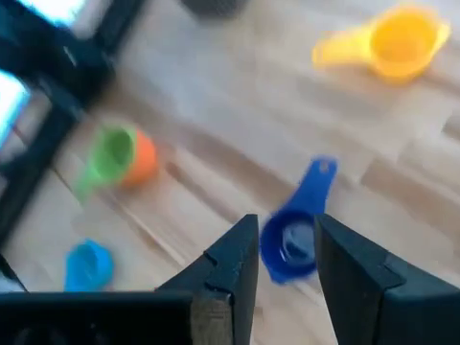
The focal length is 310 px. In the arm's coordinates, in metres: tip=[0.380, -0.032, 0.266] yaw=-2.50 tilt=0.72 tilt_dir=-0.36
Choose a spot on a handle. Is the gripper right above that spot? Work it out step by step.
Handle: at (308, 199)
Spot straight below the gripper: (372, 240)
Offset right in the picture ≈ -0.061 m
Offset up in the picture ≈ 0.044 m
Picture right, in the arm's axes = (cos(yaw), sin(yaw)) = (cos(-2.50), sin(-2.50)) = (-0.801, -0.598)
Picture up, in the arm's axes = (-sin(yaw), cos(yaw)) = (0.598, -0.801)
Move = offset right · picture right + offset up · picture up = -0.061 · (-0.801, -0.598) + 0.044 · (0.598, -0.801) = (0.075, 0.001) m
Target = tip + move = (0.380, -0.032) + (0.075, 0.001) = (0.455, -0.031) m
Distance to move = √(0.075² + 0.001²) = 0.075 m
Lined up (within 0.02 m)? 0.075 ≥ 0.02, so no
